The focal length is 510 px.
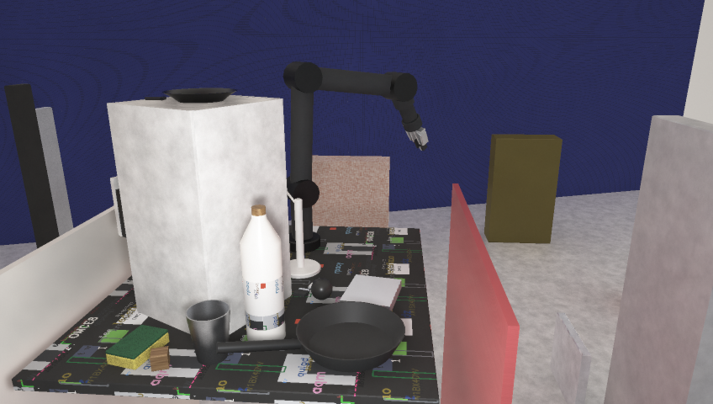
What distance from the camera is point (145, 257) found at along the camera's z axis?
1.192 meters

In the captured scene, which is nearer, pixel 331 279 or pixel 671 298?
pixel 331 279

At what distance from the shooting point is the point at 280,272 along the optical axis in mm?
1102

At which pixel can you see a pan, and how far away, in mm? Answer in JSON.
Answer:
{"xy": [338, 337], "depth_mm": 1150}

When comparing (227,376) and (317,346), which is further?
(317,346)

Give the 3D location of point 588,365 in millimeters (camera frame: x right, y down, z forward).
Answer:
(917, 647, 2000)

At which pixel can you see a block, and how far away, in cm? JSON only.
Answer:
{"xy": [160, 358], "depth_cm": 103.2}

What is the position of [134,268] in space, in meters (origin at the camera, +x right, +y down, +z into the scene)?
(-0.538, 0.162, 1.227)

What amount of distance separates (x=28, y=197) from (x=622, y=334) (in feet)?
8.500

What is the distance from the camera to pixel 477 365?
118.5cm

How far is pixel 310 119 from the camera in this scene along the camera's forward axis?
154.5 centimetres

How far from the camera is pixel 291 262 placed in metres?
1.524

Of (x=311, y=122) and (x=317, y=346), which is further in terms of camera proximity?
(x=311, y=122)

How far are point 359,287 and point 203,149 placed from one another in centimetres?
55.8

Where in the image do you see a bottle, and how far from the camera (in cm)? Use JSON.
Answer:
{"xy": [262, 279], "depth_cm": 107.5}

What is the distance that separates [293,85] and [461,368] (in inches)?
38.06

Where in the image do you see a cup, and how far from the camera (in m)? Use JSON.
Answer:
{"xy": [208, 330], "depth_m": 1.021}

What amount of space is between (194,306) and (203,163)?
30.7cm

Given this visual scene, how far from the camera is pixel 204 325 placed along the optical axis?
1.014 metres

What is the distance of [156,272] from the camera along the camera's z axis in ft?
3.872

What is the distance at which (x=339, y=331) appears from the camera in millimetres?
1173
